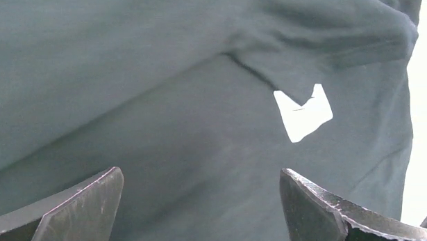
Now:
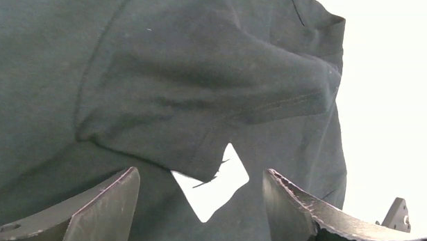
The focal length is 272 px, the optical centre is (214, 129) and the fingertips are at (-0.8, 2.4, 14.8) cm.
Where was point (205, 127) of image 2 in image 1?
[303, 64]
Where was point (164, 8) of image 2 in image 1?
out of view
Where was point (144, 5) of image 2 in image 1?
out of view
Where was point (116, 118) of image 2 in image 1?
[249, 41]
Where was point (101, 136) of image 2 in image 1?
[238, 52]
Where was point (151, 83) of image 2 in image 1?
[274, 19]
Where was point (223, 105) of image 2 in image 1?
[321, 46]
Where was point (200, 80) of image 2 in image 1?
[309, 20]
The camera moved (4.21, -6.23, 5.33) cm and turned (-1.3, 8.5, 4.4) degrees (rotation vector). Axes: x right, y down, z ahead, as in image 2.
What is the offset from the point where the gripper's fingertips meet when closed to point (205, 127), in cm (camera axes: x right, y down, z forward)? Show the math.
In image 1: (303, 64)
Lens distortion: small
Corrected for the turn = (303, 64) rotated by (1.3, -8.5, -4.4) degrees = (255, 55)
Shift in y = 55 - 127 = -72 px
Pixels from centre = 55 - 129 = -74 px
Depth = (focal length × move down - pixels from centre × move ahead) / shift = (272 × (-6.23) - (-74) × 5.33) / (-72) = (-1694.56 - (-394.42)) / (-72) = -1300.14 / (-72) = 18.1 cm
Right of the camera = (x - centre x) × depth / focal length = (205 - 214) × 18.1 / 272 = -0.6 cm
Down from the camera = (y - centre y) × depth / focal length = (127 - 129) × 18.1 / 272 = -0.1 cm
From the fingertips = (right, down, depth) - fingertips = (-0.6, -0.1, 18.1) - (-0.8, 2.4, 14.8) = (0.2, -2.5, 3.3) cm
Between the fingers? no
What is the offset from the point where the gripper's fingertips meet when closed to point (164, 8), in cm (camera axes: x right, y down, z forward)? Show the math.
In image 1: out of view, so can't triangulate
Estimated depth ≈ 15.2 cm
Right of the camera = (x - centre x) × depth / focal length = (164 - 214) × 15.2 / 272 = -2.8 cm
Down from the camera = (y - centre y) × depth / focal length = (8 - 129) × 15.2 / 272 = -6.8 cm
From the fingertips = (right, down, depth) - fingertips = (-2.8, -6.8, 15.2) - (-0.8, 2.4, 14.8) = (-2.0, -9.2, 0.4) cm
Between the fingers? no
